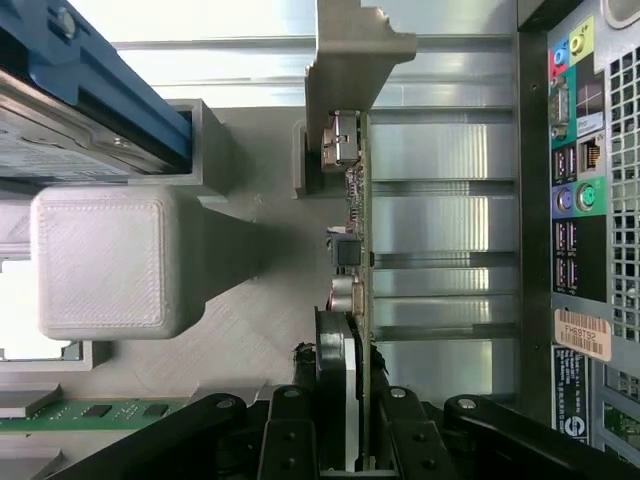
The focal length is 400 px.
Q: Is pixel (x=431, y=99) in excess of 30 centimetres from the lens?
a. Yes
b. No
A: b
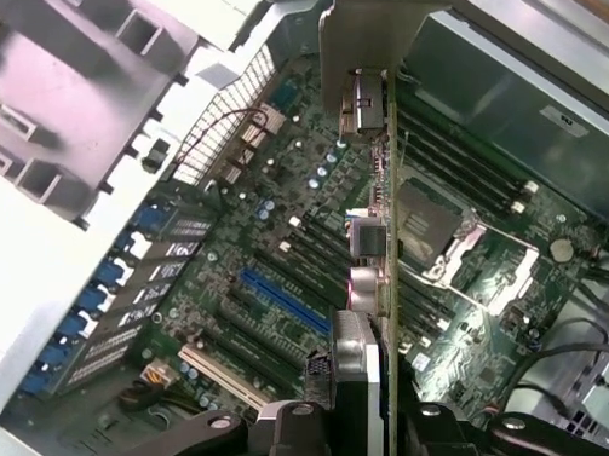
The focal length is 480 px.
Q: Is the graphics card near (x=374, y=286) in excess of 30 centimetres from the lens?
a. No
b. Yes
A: a
